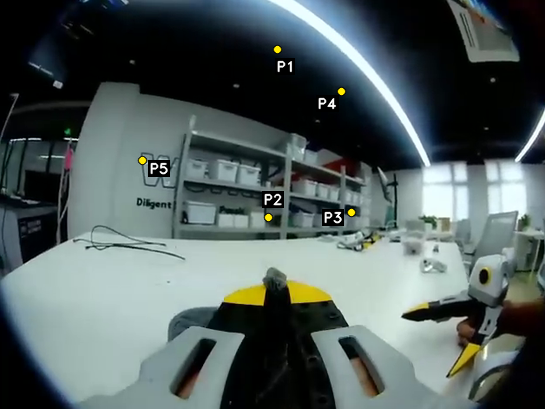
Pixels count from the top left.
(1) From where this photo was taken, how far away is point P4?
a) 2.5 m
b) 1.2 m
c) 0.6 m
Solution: a) 2.5 m
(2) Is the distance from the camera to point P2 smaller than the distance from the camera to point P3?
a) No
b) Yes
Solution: b) Yes
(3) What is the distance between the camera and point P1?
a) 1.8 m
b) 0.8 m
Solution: a) 1.8 m
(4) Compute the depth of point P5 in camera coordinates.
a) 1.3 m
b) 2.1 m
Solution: b) 2.1 m
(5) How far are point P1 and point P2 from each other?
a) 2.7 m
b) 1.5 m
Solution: a) 2.7 m
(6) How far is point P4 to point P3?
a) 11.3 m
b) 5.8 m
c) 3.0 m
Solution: c) 3.0 m
